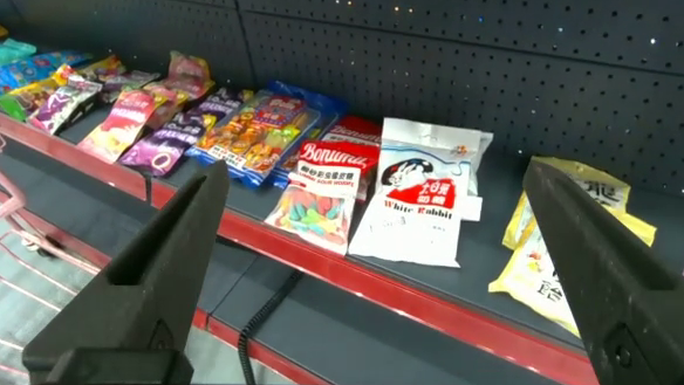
The estimated depth of the white bag located at (423, 193) from the camera is 52 cm.
Seen from the camera, pixel (361, 103) lies at a depth of 70 cm.
The depth at pixel (111, 308) is 7 cm.
distance from the white bag located at (423, 193) to pixel (267, 248) is roughly 23 cm
From where the picture was taken, pixel (43, 315) is about 102 cm away.
Straight-line distance, pixel (361, 103) to pixel (15, 130): 72 cm.
The 3D distance between pixel (43, 315) and pixel (223, 361) comes to 51 cm.
Between pixel (285, 275) and pixel (267, 248), the one closer to the camera is pixel (267, 248).
